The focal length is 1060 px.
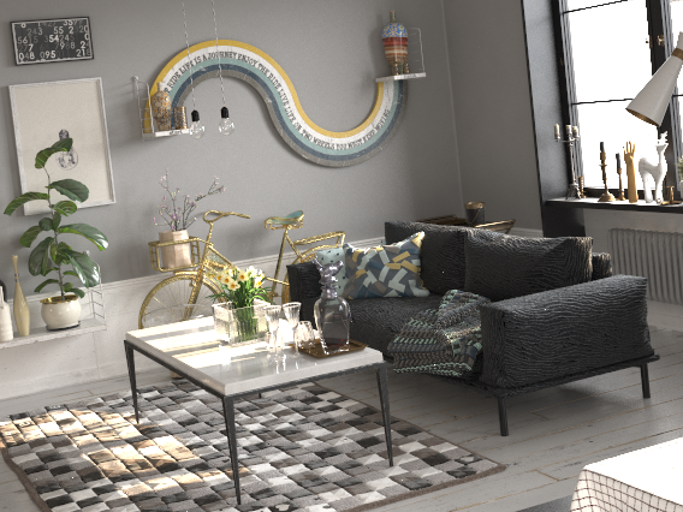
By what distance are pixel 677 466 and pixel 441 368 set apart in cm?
292

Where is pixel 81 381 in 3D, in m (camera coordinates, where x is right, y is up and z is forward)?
(-1.63, -0.79, 6.65)

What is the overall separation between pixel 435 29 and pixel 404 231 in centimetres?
188

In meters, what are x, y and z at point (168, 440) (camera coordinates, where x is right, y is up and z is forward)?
(-0.84, -0.90, 5.22)

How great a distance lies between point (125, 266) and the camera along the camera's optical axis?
6.75m

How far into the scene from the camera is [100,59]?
21.5 feet

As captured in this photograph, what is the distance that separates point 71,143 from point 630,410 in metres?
3.37

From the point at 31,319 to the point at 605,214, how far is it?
3.69m

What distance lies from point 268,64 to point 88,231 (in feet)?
5.55

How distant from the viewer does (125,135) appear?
668 cm

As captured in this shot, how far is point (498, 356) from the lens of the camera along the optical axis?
15.9 feet

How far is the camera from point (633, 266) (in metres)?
6.66

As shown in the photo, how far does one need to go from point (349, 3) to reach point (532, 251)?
273 cm

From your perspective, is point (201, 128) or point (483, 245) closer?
point (201, 128)

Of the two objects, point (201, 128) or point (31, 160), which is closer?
point (201, 128)

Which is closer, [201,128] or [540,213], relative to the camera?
[201,128]

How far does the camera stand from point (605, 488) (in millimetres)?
2126

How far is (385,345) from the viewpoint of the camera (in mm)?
5606

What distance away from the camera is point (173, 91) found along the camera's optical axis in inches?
266

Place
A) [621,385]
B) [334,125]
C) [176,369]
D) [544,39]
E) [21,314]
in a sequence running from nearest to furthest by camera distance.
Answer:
[176,369] < [621,385] < [21,314] < [544,39] < [334,125]

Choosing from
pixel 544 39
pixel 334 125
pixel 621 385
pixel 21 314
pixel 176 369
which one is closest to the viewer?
pixel 176 369

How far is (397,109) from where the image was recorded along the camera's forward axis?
7528 millimetres

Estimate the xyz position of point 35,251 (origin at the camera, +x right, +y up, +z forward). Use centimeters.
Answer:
(-182, 2, 624)
